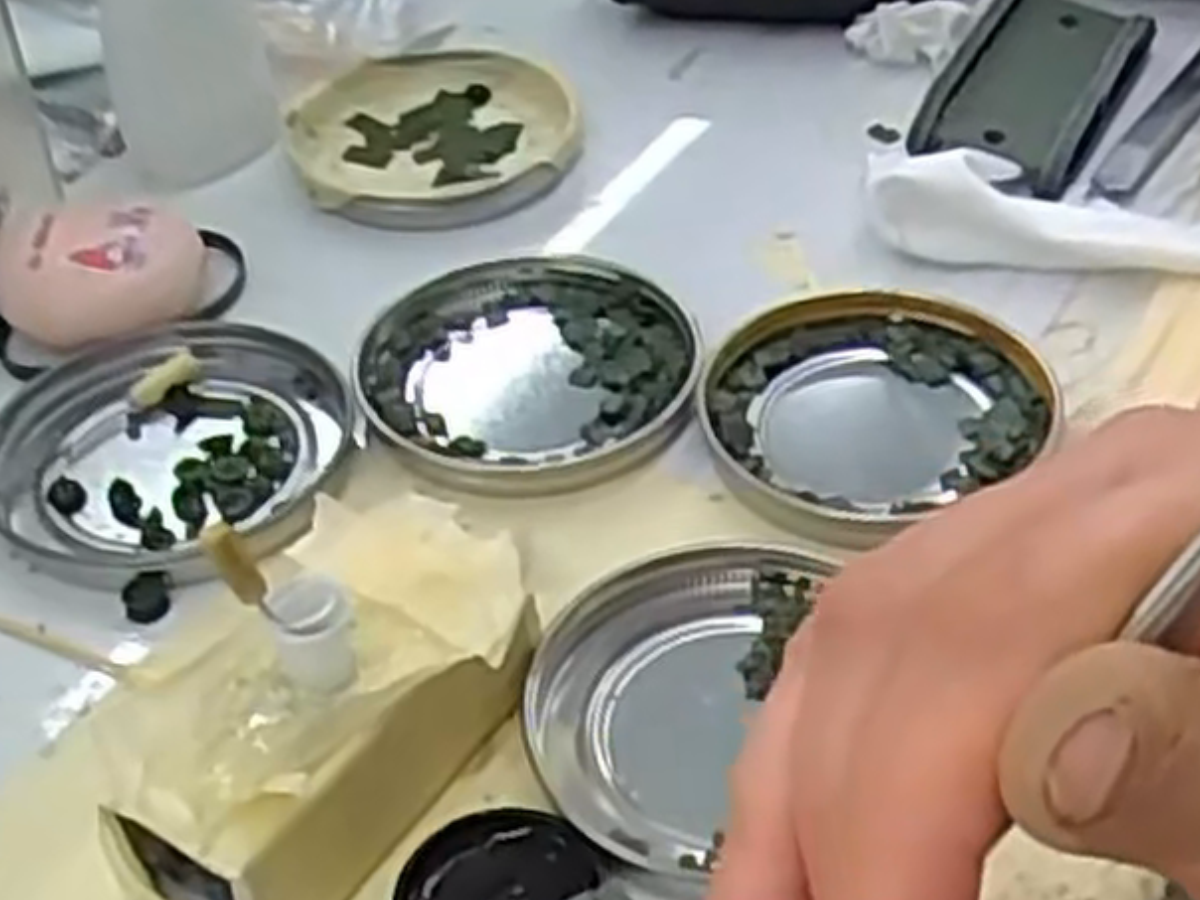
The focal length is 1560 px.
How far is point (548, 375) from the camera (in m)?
0.362
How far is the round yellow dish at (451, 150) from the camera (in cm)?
44.1
